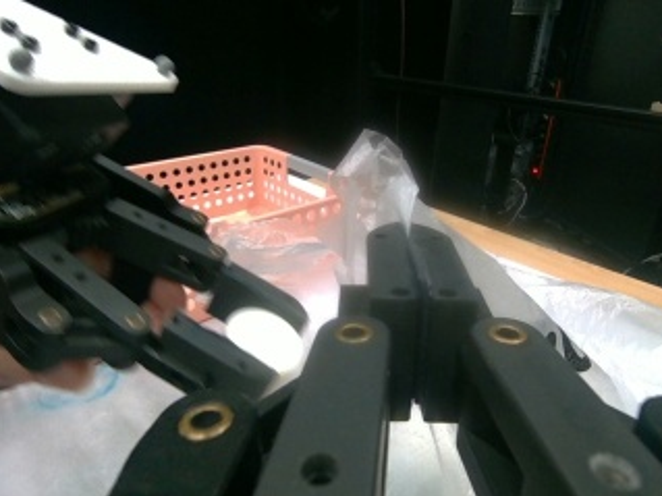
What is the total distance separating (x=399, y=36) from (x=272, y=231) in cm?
124.3

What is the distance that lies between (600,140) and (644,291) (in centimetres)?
144.2

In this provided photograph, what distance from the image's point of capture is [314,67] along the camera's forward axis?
4.833 feet

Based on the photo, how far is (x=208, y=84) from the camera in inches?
47.47

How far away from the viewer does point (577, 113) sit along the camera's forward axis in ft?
3.190

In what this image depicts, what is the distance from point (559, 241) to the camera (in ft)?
5.720

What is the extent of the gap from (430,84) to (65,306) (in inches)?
49.02

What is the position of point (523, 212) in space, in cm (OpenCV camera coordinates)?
(83.4, -15.3, 187.7)

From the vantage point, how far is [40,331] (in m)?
0.129

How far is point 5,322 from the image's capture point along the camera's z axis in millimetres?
137

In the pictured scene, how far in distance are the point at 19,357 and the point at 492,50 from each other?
5.405ft

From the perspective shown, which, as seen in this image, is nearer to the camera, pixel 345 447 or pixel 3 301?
pixel 345 447

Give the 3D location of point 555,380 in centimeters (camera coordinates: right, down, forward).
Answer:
(3.0, 1.8, 5.8)

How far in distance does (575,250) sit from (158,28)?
1572mm

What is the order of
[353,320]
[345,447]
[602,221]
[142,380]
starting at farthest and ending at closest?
[602,221], [142,380], [353,320], [345,447]

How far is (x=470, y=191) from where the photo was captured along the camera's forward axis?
1.653 meters

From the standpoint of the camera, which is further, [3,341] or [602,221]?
[602,221]

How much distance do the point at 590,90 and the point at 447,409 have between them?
1923mm

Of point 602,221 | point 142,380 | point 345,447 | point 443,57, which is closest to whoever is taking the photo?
point 345,447

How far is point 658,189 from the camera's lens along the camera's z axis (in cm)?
142.4

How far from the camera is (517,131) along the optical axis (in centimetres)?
182.7

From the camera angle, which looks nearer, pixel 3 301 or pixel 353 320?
pixel 353 320

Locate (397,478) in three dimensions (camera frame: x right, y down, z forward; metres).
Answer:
(0.037, 0.127, 0.244)
